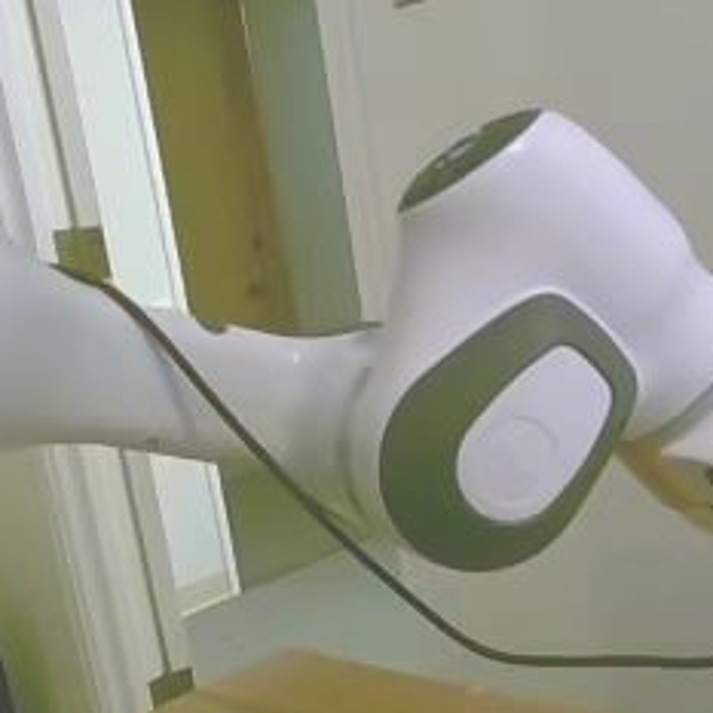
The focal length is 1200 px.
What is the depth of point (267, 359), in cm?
52.8
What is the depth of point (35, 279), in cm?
43.3
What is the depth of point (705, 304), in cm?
48.0
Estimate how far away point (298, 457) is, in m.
0.531
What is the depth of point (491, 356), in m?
0.432
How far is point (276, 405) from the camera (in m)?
0.531
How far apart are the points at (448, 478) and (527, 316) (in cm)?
6.6
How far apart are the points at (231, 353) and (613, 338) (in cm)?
16.7
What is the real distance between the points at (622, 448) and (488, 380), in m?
0.098
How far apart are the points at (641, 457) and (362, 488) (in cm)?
12.4
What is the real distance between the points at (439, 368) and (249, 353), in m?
0.123
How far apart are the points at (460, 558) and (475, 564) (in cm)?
0.7
